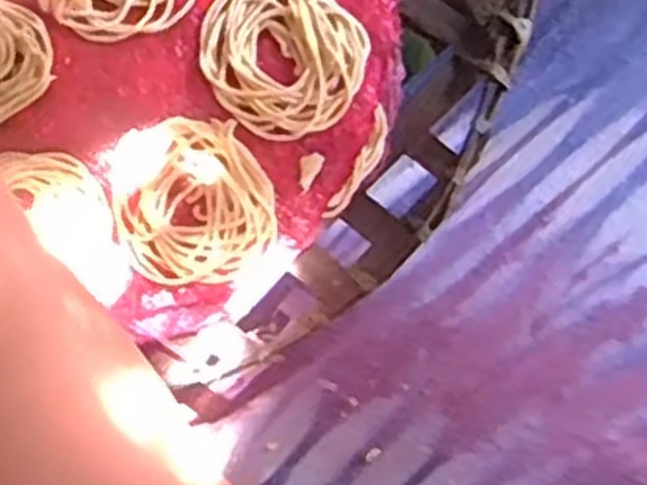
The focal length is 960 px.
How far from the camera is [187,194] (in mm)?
421

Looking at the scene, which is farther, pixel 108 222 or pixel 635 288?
pixel 635 288

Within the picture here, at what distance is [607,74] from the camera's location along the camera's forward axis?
513mm

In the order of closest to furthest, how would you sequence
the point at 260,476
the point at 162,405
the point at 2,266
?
the point at 2,266 → the point at 162,405 → the point at 260,476

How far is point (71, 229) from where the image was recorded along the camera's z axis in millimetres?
416

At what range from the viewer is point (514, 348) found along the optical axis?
478mm

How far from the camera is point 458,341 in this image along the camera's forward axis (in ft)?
1.577

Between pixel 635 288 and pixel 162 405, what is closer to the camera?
pixel 162 405

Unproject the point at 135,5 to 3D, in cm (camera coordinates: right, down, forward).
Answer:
(-8.7, -11.1, 44.4)

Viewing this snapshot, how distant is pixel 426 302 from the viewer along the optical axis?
489mm

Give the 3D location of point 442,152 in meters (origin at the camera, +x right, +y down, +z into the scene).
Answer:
(0.054, -0.041, 0.446)

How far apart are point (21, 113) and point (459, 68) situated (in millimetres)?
201

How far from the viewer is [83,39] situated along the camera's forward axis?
439 mm

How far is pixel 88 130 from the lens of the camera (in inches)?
16.86

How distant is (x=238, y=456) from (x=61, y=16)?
227mm

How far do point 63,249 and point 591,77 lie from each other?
0.286 m

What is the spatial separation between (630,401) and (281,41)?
9.29 inches

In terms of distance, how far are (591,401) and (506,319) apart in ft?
0.178

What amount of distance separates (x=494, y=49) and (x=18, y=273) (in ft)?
0.805

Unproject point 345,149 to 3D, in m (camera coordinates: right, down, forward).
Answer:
(0.010, -0.042, 0.432)

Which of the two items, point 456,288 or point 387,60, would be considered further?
point 456,288

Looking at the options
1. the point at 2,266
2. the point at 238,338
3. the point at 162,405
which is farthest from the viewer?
the point at 238,338

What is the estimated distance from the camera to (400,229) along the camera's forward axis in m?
0.433
